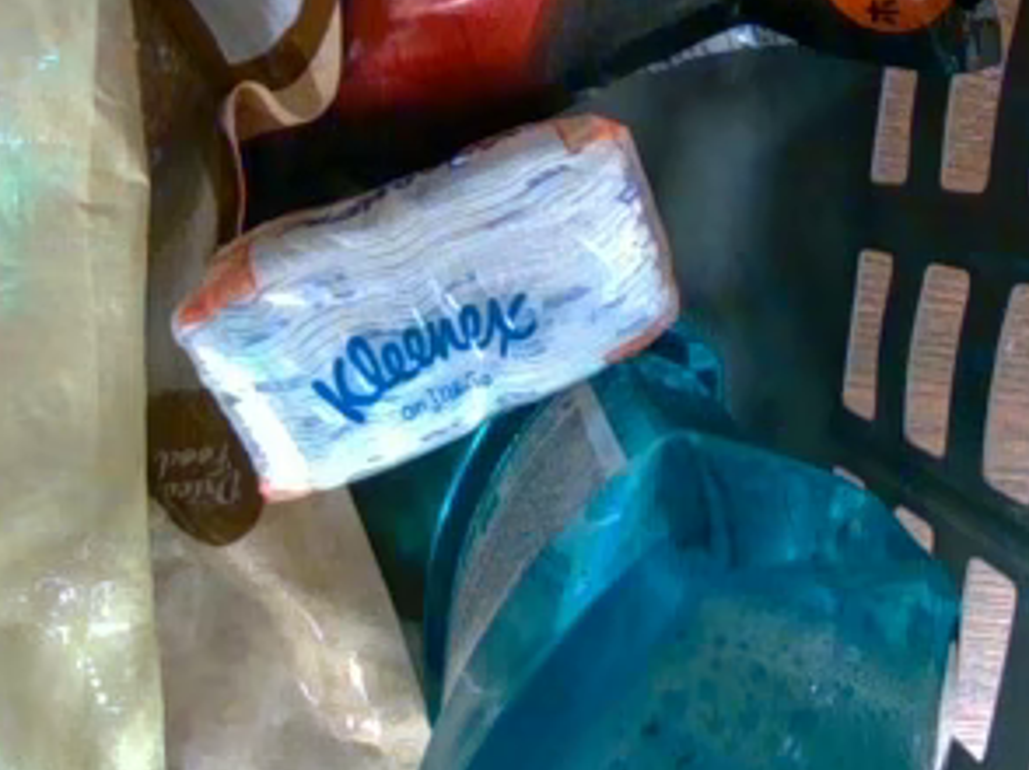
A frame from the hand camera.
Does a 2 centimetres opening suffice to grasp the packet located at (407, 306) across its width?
No.

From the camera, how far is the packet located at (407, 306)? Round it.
About 14 centimetres.

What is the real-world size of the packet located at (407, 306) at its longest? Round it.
around 6 centimetres

